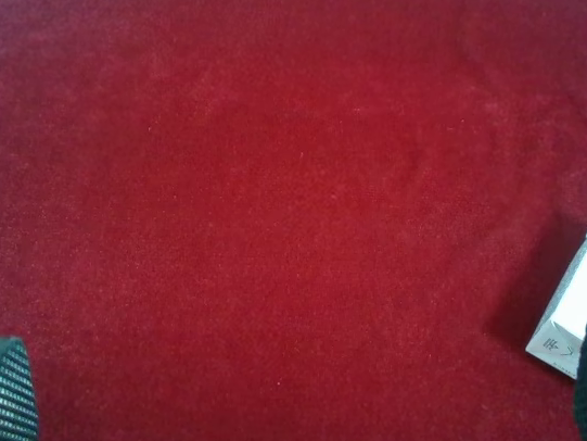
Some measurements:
Query: Between the spot at (87, 293) and the spot at (458, 108), which is further from where the shot was taken?
A: the spot at (87, 293)
B: the spot at (458, 108)
Result: B
Query: So how far is the spot at (570, 331) from the spot at (522, 370)?
A: 2.0 cm
B: 4.3 cm
C: 0.9 cm
D: 0.4 cm
Result: B
Query: How far is the spot at (87, 293) away from the spot at (47, 393)?
A: 13.3 cm
B: 6.3 cm
Result: B
Query: Give me the depth of the spot at (164, 405).
A: 36.5 cm
B: 11.0 cm
C: 20.0 cm
D: 66.4 cm
Result: A
Query: Give the depth of the spot at (375, 411) relative to the camera.
A: 70.9 cm
B: 19.1 cm
C: 136.6 cm
D: 36.8 cm
Result: D
